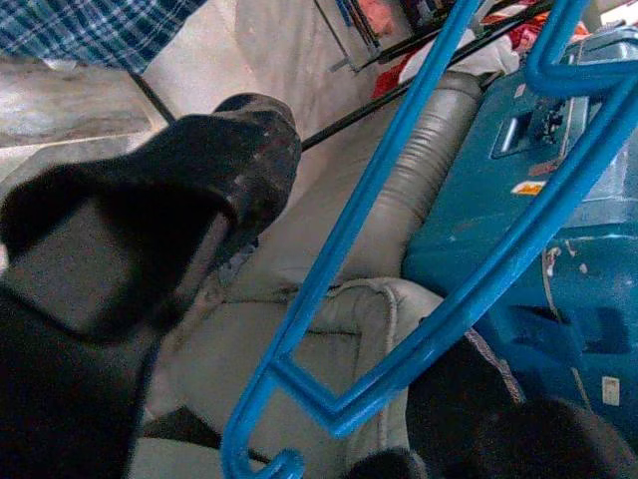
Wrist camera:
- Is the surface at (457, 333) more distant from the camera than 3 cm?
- yes
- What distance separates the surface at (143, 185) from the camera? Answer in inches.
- 2.5 in or so.
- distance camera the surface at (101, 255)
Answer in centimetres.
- Maybe 5.5 cm.
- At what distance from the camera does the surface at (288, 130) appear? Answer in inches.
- It's 3.9 in away.
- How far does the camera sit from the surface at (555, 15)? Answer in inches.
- Roughly 4.3 in from the viewpoint.
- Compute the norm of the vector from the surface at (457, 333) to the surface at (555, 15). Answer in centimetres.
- 9.2 cm or so.
